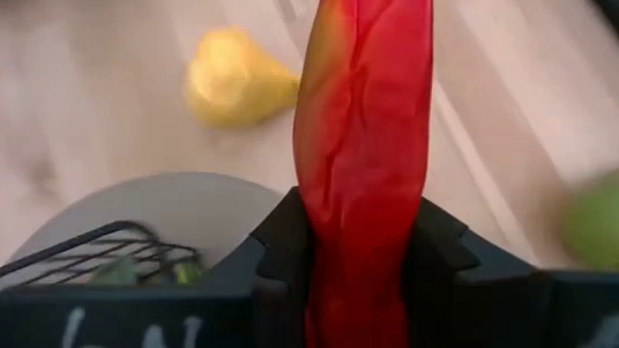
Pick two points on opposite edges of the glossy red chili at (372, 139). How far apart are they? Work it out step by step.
Real size ≈ 2.9 cm
Opposite edges: (293, 136), (429, 142)
Size in pixels = sqrt((429 - 293)^2 + (142 - 136)^2) = 136 px
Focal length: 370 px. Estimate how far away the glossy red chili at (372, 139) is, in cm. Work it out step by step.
Distance = focal length * real size / size in pixels = 370 * 2.9 / 136 = 7.9 cm
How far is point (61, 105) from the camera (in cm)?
34.8
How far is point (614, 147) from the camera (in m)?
0.30
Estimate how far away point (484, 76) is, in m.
0.32
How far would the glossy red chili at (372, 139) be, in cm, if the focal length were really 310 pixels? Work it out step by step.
Distance = focal length * real size / size in pixels = 310 * 2.9 / 136 = 6.6 cm
